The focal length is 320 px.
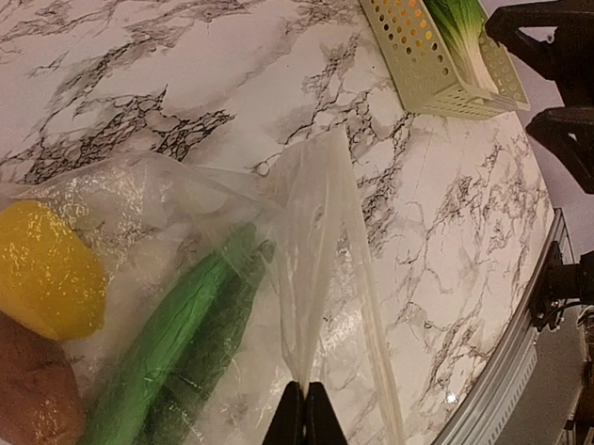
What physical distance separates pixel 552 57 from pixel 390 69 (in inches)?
8.43

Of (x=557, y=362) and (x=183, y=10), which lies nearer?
(x=183, y=10)

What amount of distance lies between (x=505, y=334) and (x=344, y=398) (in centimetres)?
28.0

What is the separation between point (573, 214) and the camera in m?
0.526

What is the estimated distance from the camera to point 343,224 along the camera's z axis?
25.6 centimetres

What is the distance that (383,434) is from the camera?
243 millimetres

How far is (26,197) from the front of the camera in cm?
15.4

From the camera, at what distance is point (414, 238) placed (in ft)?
0.971

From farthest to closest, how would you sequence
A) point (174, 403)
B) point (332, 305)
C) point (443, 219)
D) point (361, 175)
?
point (443, 219) > point (361, 175) > point (332, 305) > point (174, 403)

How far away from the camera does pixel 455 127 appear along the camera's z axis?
370mm

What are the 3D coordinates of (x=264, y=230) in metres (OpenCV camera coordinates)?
(-0.023, 0.005, 0.224)

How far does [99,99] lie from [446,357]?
15.63 inches

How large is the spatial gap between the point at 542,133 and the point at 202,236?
200 mm

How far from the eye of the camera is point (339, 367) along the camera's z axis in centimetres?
23.6

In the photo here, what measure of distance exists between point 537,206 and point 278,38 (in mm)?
532

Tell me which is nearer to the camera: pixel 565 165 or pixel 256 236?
pixel 565 165

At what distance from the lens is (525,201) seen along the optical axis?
0.449 metres

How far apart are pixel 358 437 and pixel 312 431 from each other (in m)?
0.223

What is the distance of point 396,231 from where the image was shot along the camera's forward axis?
0.286 metres

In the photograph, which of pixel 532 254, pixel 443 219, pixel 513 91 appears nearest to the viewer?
pixel 443 219

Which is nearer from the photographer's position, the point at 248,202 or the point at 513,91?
the point at 248,202

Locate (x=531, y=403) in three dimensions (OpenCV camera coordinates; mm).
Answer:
(406, 311, 383)

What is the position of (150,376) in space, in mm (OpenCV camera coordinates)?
(-83, 86, 151)
